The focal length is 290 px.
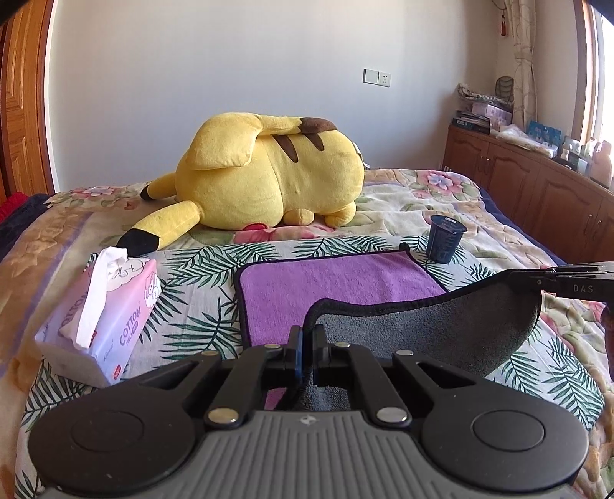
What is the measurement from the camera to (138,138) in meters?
1.18

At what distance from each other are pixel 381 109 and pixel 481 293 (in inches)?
60.23

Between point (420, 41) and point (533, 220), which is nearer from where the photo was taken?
point (533, 220)

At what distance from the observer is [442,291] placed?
371 millimetres

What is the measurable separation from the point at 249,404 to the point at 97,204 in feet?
2.35

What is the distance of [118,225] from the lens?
1.608 feet

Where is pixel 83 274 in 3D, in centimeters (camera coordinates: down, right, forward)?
(0.9, -25.5, 24.7)

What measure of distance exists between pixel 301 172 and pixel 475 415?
513 mm

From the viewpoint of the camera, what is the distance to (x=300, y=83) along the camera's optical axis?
125.0 cm

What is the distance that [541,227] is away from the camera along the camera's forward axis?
1.02 metres

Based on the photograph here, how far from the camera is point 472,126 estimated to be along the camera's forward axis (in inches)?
54.12

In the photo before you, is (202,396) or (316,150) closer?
(202,396)

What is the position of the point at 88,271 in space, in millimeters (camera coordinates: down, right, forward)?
(6, -249, 250)

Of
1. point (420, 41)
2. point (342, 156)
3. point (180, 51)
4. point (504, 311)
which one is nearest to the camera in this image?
point (504, 311)

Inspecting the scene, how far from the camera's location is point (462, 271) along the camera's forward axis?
434mm

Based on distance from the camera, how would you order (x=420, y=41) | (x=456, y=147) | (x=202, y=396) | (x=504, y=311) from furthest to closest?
1. (x=456, y=147)
2. (x=420, y=41)
3. (x=504, y=311)
4. (x=202, y=396)

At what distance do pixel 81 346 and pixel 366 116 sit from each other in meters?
1.63

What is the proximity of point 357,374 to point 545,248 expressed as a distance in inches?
33.52

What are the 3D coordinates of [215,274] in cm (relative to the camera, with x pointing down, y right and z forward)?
(1.1, -12.5, 36.6)

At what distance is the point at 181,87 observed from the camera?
1105mm

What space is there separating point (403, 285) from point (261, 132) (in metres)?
0.37

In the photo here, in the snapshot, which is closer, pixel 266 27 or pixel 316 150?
pixel 316 150

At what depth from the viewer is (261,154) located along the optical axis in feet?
1.61
